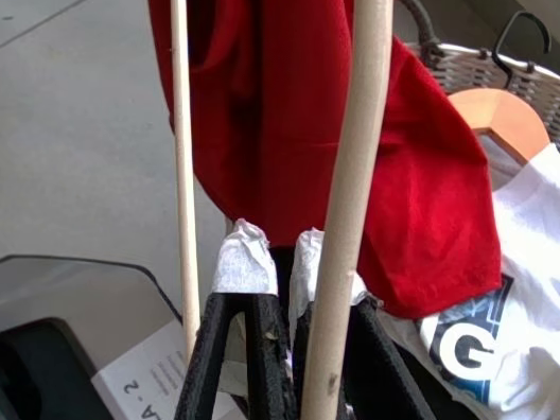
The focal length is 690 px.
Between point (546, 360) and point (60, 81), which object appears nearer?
point (546, 360)

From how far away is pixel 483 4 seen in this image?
3.432 ft

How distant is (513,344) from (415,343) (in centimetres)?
7.0

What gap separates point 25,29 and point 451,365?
877 mm

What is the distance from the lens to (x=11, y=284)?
652 millimetres

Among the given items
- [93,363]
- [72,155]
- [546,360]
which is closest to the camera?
[546,360]

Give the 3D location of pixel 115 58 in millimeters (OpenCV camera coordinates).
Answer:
(-252, -228, 1053)

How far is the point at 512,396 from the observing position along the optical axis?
1.599ft

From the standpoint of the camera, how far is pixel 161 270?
912 mm

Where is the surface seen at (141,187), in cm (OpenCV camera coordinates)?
(-19.5, -3.2, 96.2)

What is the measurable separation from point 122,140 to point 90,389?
0.475 metres

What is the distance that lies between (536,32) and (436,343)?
0.606 metres

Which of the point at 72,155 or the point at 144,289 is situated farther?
the point at 72,155

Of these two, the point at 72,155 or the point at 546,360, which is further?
the point at 72,155

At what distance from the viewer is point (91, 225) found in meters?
0.941

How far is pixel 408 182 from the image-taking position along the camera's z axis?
55.7 cm

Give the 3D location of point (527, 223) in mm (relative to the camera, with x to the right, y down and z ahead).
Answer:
(195, 12, 566)

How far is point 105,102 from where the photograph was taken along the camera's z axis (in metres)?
1.023

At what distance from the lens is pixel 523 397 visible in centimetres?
48.7

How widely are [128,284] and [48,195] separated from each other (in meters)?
0.383

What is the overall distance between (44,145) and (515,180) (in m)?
0.681

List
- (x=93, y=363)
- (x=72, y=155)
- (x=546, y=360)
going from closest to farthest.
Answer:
(x=546, y=360), (x=93, y=363), (x=72, y=155)

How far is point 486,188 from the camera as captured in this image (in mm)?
554
